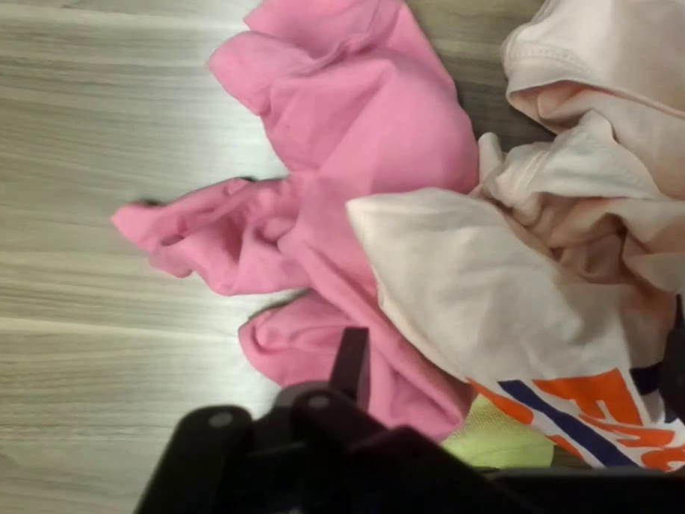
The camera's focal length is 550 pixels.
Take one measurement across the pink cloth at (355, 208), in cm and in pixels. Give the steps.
Real size ≈ 19.5 cm
Opposite edges: (257, 368), (442, 67)
Size in the image = √((442 − 257)² + (368 − 67)²) = 353 px
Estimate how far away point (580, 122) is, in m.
0.249
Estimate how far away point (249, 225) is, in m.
0.280
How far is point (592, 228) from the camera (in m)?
0.237
